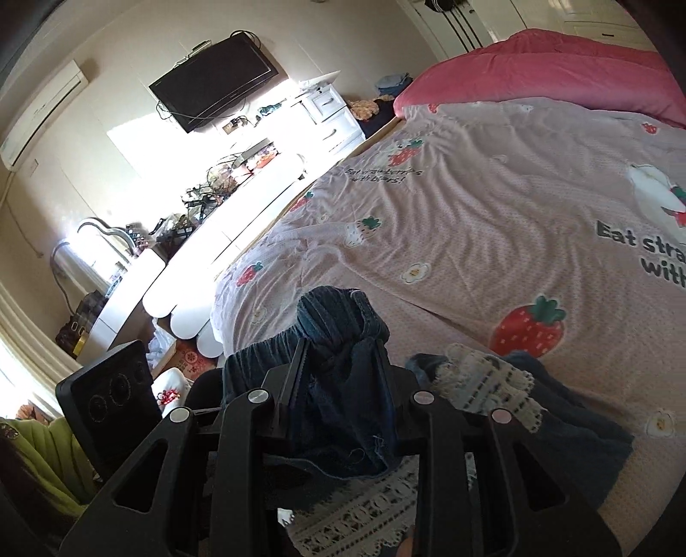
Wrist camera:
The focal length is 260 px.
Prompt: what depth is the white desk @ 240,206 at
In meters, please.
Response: 1.361 meters

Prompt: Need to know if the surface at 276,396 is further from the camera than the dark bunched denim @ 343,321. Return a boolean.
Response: False

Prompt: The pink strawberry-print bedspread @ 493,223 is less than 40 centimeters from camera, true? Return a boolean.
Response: True

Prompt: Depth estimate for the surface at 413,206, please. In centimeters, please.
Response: 38.4 centimeters

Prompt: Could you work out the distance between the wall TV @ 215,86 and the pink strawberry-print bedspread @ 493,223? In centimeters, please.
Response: 181.5 centimeters

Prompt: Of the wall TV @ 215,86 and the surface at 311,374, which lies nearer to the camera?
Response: The surface at 311,374

